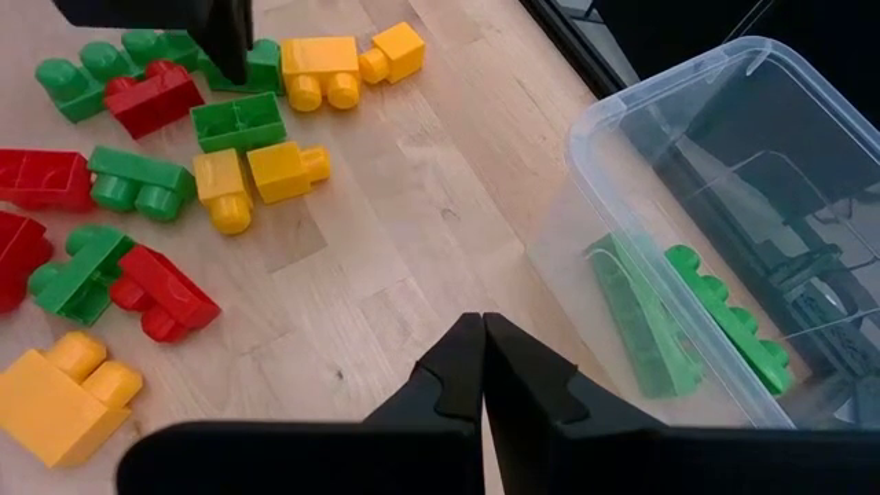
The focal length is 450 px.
The distance between the lens and the green block at pixel (x=69, y=286) is 280mm.
Out of the yellow two-stud block at pixel (x=69, y=391) and the smaller yellow block at pixel (x=289, y=169), the one further from the camera is the smaller yellow block.
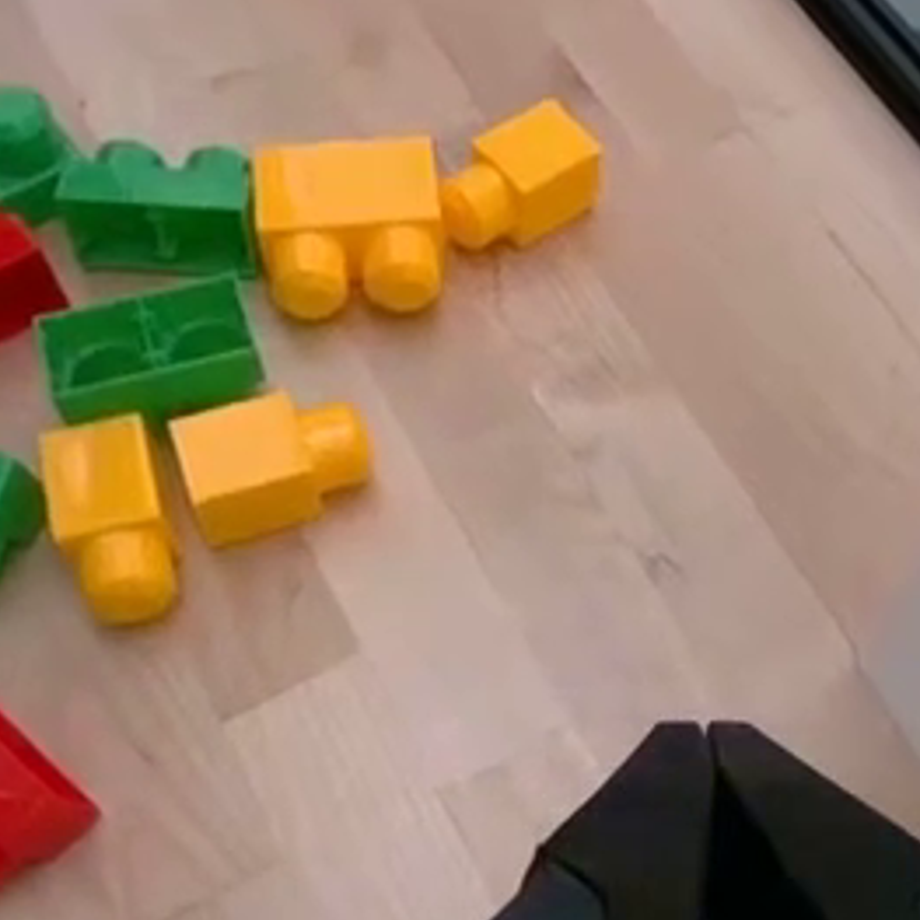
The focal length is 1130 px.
The distance between the lens and the smaller yellow block at pixel (x=96, y=456) is 340mm.
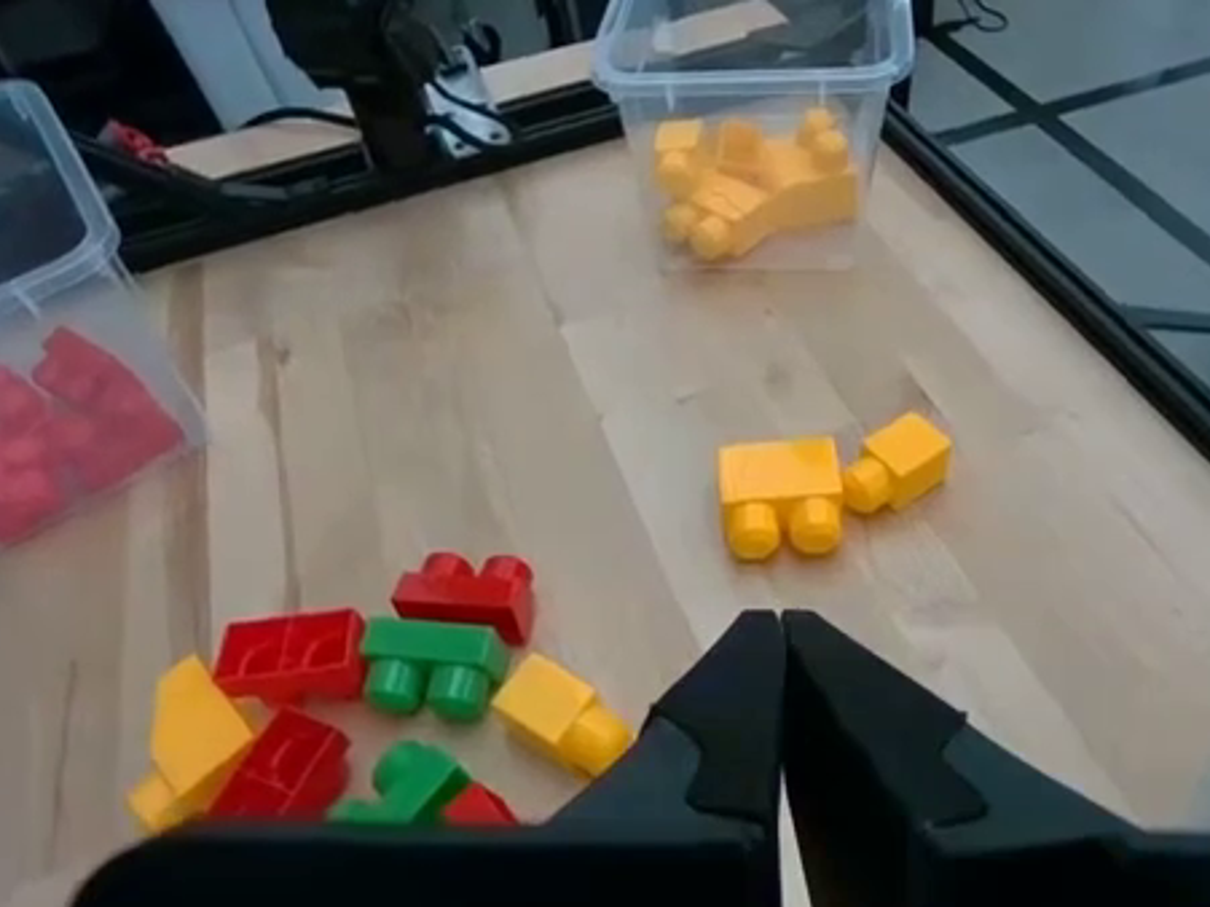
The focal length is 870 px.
The distance between the lens and the yellow two-stud block at pixel (x=199, y=728) is 388mm.
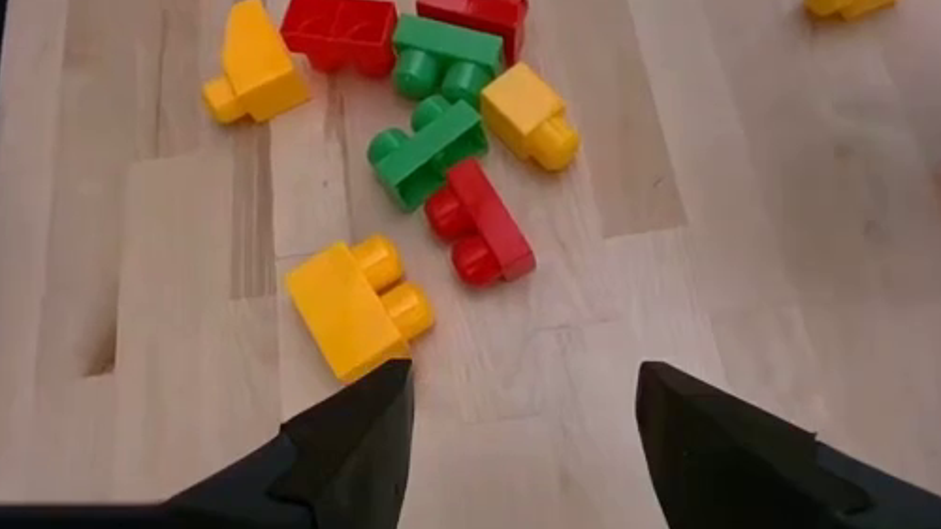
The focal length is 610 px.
The distance between the lens and the green studded plastic brick at pixel (x=448, y=55) is 349mm.
